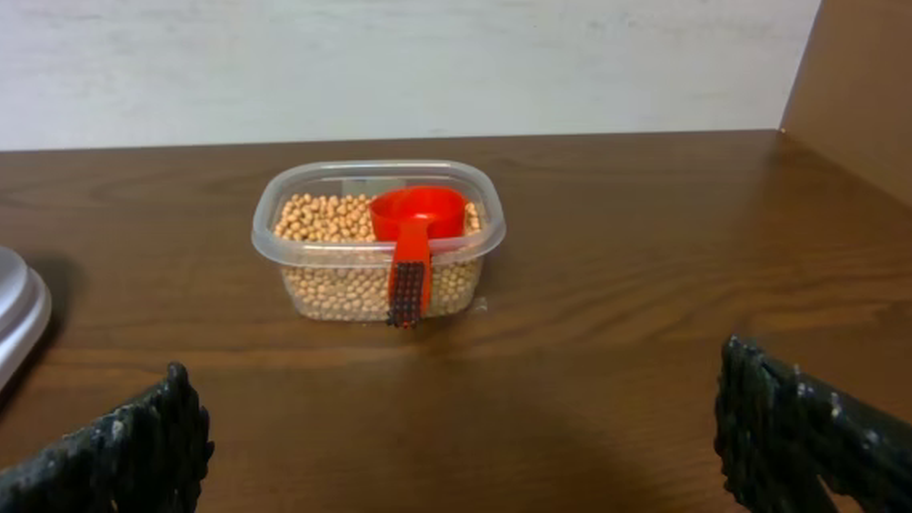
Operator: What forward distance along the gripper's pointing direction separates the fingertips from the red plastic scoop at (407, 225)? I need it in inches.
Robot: Approximately 8.7 inches
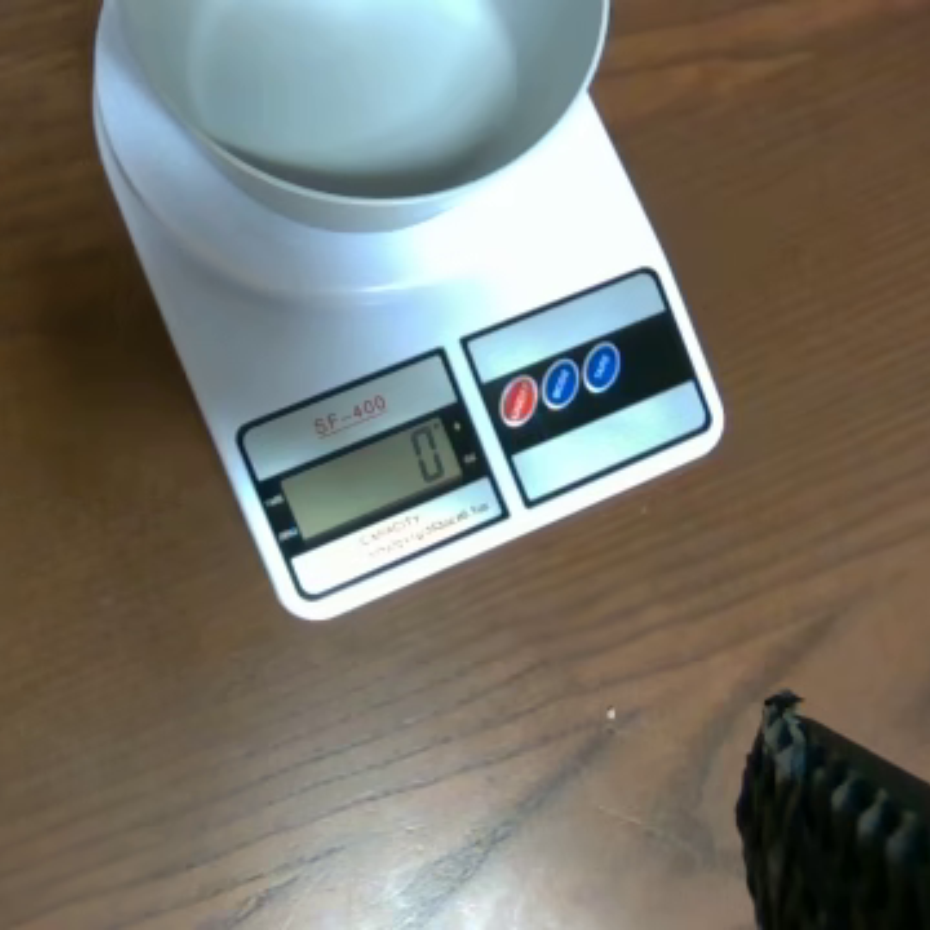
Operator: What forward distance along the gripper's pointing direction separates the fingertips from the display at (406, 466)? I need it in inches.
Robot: Approximately 6.1 inches
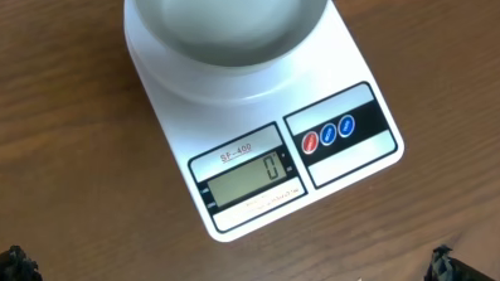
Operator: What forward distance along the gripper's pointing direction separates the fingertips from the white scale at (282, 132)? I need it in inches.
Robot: Approximately 7.3 inches
